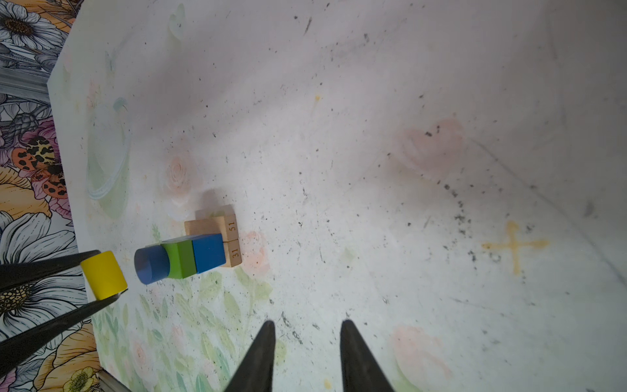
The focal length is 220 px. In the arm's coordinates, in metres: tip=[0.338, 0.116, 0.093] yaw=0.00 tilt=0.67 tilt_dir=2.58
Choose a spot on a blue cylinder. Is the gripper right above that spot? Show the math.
Blue cylinder: at (151, 265)
Going straight down, the gripper lands at: (366, 267)
Offset right in the picture ≈ -0.158 m
Offset up in the picture ≈ -0.006 m
Picture right, in the arm's axes = (cos(yaw), sin(yaw)) = (cos(0.00), sin(0.00)) = (1.000, 0.000)
Picture up, in the arm's axes = (-sin(yaw), cos(yaw)) = (0.000, 1.000)
Move = offset right · picture right + offset up · picture up = -0.158 · (1.000, 0.000) + (-0.006) · (0.000, 1.000) = (-0.158, -0.006) m
New position = tip + move = (0.338, 0.116) + (-0.158, -0.006) = (0.180, 0.110) m
Distance to move = √((-0.158)² + (-0.006)²) = 0.158 m
Lined up (within 0.02 m)? 0.158 ≥ 0.02, so no
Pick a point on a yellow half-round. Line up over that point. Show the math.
Yellow half-round: at (103, 274)
Going straight down, the gripper lands at: (366, 267)
Offset right in the picture ≈ -0.158 m
Offset up in the picture ≈ -0.003 m
Picture right, in the arm's axes = (cos(yaw), sin(yaw)) = (cos(0.00), sin(0.00)) = (1.000, 0.000)
Picture up, in the arm's axes = (-sin(yaw), cos(yaw)) = (0.000, 1.000)
Move = offset right · picture right + offset up · picture up = -0.158 · (1.000, 0.000) + (-0.003) · (0.000, 1.000) = (-0.158, -0.003) m
New position = tip + move = (0.338, 0.116) + (-0.158, -0.003) = (0.180, 0.113) m
Distance to move = √((-0.158)² + (-0.003)²) = 0.158 m
Lined up before moving (within 0.02 m)? 0.158 ≥ 0.02, so no
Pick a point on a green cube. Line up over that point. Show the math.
Green cube: at (180, 260)
Going straight down, the gripper lands at: (366, 267)
Offset right in the picture ≈ -0.143 m
Offset up in the picture ≈ -0.004 m
Picture right, in the arm's axes = (cos(yaw), sin(yaw)) = (cos(0.00), sin(0.00)) = (1.000, 0.000)
Picture up, in the arm's axes = (-sin(yaw), cos(yaw)) = (0.000, 1.000)
Move = offset right · picture right + offset up · picture up = -0.143 · (1.000, 0.000) + (-0.004) · (0.000, 1.000) = (-0.143, -0.004) m
New position = tip + move = (0.338, 0.116) + (-0.143, -0.004) = (0.195, 0.112) m
Distance to move = √((-0.143)² + (-0.004)²) = 0.143 m
Lined up before moving (within 0.02 m)? 0.143 ≥ 0.02, so no
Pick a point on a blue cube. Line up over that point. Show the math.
Blue cube: at (208, 252)
Going straight down, the gripper lands at: (366, 267)
Offset right in the picture ≈ -0.142 m
Offset up in the picture ≈ -0.005 m, ignoring height (the point only appears above the landing spot because of the viewpoint)
Picture right, in the arm's axes = (cos(yaw), sin(yaw)) = (cos(0.00), sin(0.00)) = (1.000, 0.000)
Picture up, in the arm's axes = (-sin(yaw), cos(yaw)) = (0.000, 1.000)
Move = offset right · picture right + offset up · picture up = -0.142 · (1.000, 0.000) + (-0.005) · (0.000, 1.000) = (-0.142, -0.005) m
New position = tip + move = (0.338, 0.116) + (-0.142, -0.005) = (0.196, 0.111) m
Distance to move = √((-0.142)² + (-0.005)²) = 0.142 m
Lined up before moving (within 0.02 m)? 0.142 ≥ 0.02, so no
